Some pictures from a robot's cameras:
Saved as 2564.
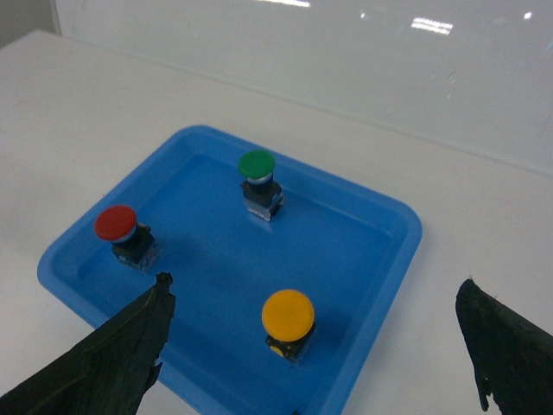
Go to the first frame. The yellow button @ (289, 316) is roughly 3.7 centimeters across.
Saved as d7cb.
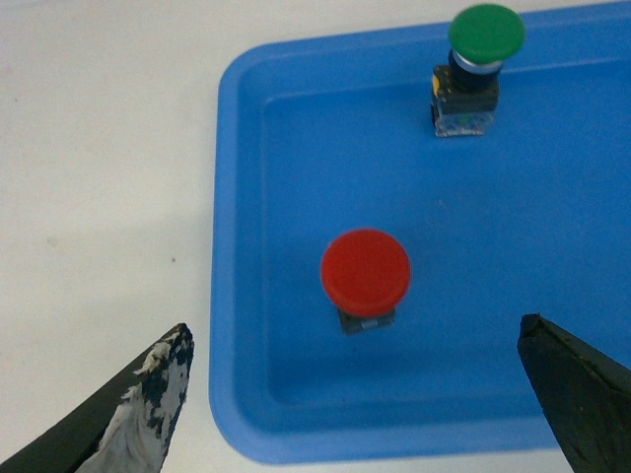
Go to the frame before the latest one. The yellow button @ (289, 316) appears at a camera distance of 24.9 centimeters.
